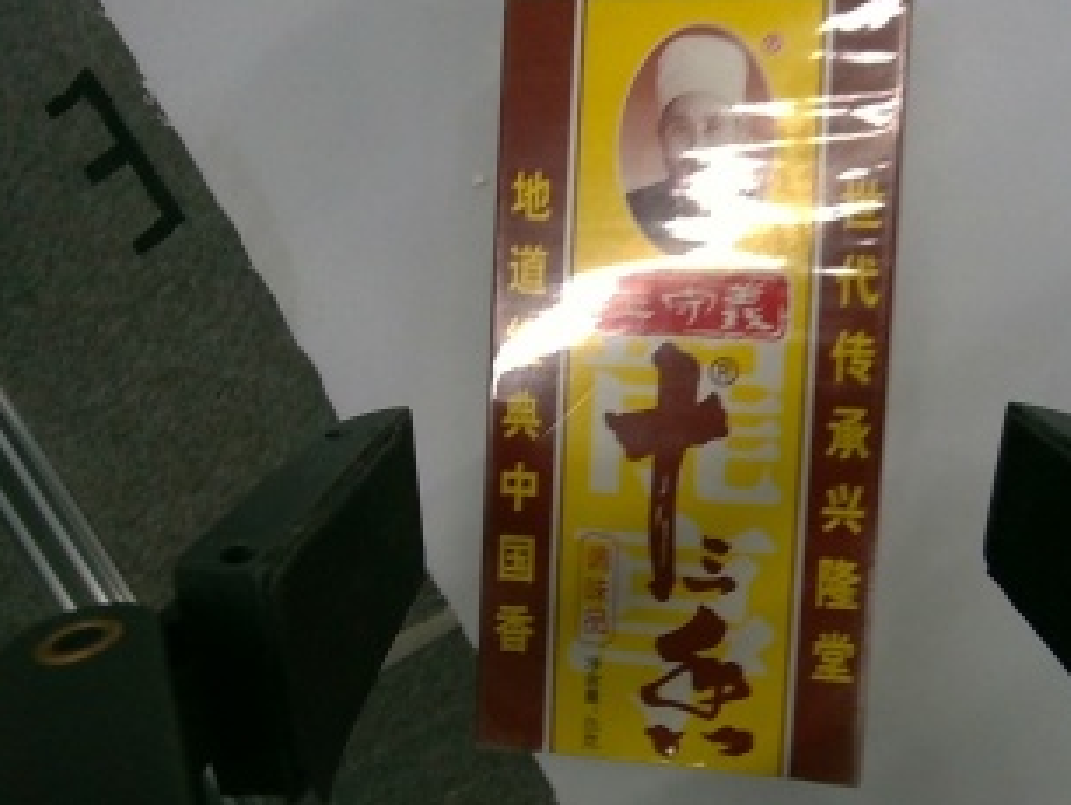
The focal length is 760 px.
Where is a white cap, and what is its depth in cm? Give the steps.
Position in the image: (701, 64)
Opposite edges: (659, 71), (743, 71)
Size in the image = 743 - 659 = 84 px
Actual size ≈ 1.2 cm
Depth = focal length * actual size / size in the image = 760 * 1.2 / 84 = 10.9 cm
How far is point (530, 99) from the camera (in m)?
0.11
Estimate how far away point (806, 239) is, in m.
0.11
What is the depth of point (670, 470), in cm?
11.2
